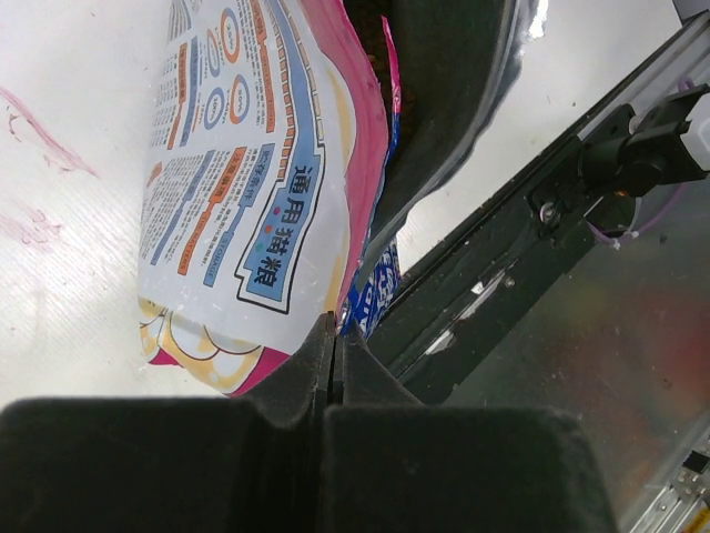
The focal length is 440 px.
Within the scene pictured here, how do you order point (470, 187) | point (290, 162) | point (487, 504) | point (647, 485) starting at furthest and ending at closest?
point (647, 485) > point (470, 187) > point (290, 162) > point (487, 504)

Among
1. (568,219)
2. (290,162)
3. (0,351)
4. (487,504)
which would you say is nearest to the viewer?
(487,504)

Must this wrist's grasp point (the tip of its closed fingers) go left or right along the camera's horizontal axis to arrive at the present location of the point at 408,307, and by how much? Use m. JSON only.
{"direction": "right", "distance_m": 0.062}

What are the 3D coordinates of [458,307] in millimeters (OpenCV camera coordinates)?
(116, 40, 500)

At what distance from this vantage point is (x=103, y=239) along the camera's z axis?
373 mm

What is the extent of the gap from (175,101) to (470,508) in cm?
36.7

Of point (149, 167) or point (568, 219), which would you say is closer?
point (149, 167)

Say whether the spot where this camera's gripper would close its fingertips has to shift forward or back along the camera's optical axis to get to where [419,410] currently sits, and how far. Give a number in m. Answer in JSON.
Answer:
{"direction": "back", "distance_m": 0.115}

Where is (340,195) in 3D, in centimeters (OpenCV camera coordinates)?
(-0.7, -2.8, 15.9)

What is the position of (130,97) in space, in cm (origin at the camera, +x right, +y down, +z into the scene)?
(-19.6, -15.1, 37.1)

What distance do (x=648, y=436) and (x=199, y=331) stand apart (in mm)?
685

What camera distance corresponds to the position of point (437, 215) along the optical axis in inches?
18.96

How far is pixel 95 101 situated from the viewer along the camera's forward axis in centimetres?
36.3

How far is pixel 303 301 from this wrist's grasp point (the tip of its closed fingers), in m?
0.022

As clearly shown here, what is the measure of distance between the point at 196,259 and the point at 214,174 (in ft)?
0.177

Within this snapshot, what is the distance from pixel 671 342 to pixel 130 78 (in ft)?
2.474

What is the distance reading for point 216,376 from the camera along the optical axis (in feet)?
0.654

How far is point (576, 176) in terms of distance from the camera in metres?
0.534

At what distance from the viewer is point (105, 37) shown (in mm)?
362

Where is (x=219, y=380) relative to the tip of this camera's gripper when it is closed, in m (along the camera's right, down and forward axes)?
(-0.057, 0.031, 0.049)

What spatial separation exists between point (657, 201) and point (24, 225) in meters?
0.734

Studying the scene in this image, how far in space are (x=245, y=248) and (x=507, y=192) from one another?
1.305 ft

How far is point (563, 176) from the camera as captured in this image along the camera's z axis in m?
0.530

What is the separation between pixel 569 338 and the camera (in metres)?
0.560

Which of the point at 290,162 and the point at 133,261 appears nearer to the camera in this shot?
the point at 290,162

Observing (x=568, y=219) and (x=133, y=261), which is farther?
(x=568, y=219)

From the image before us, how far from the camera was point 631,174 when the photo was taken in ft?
1.477
